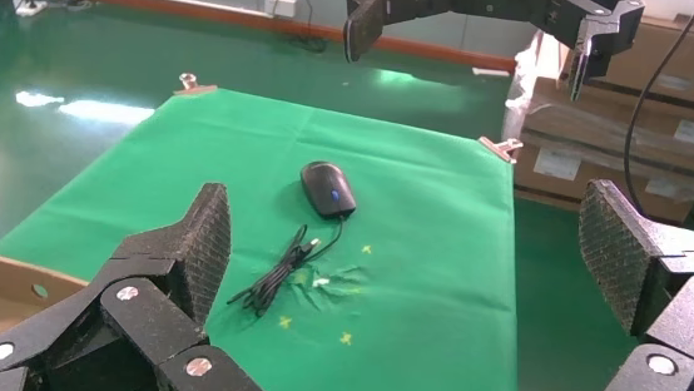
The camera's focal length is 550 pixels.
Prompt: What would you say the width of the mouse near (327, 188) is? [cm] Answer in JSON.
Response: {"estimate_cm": 5.7}

